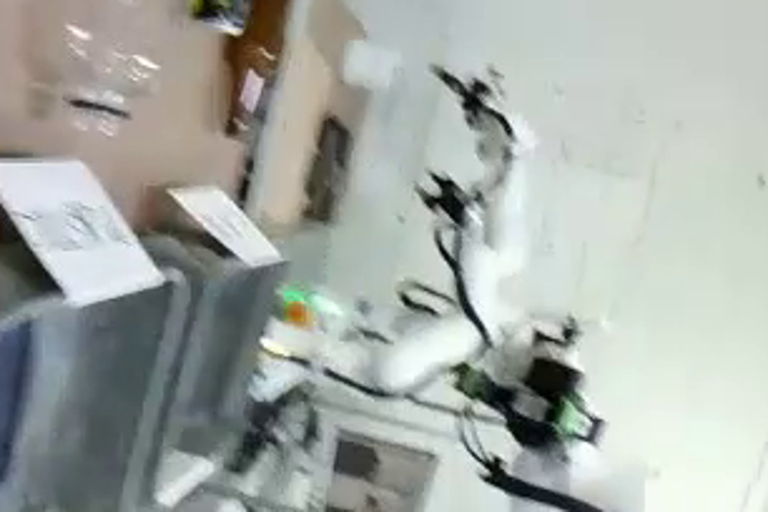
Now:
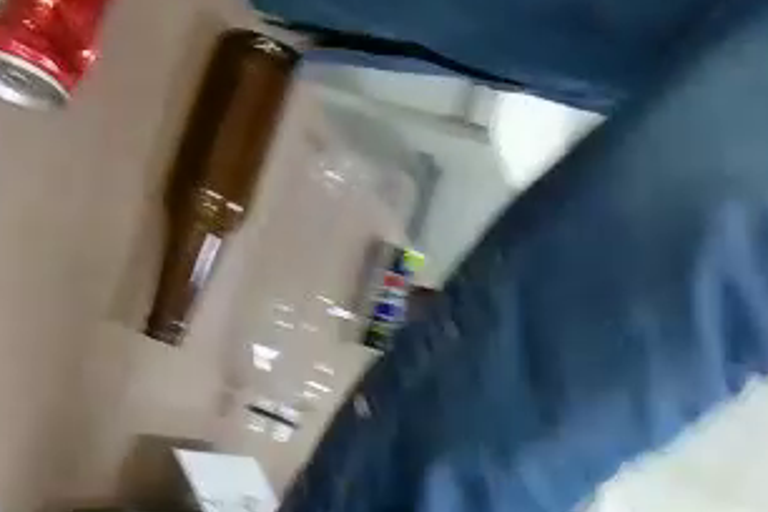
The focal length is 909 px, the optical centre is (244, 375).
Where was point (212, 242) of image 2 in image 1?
out of view
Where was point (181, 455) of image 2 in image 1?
out of view
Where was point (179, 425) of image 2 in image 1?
out of view
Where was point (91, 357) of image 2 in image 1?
out of view
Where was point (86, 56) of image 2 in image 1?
out of view
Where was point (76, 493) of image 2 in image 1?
out of view
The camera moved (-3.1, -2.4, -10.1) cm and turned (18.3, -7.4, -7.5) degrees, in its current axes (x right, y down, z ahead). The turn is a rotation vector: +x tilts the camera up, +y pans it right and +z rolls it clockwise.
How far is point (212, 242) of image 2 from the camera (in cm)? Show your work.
In image 1: out of view, so can't triangulate
Depth ≈ 53.9 cm
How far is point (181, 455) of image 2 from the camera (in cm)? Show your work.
In image 1: out of view, so can't triangulate
Depth ≈ 60.3 cm
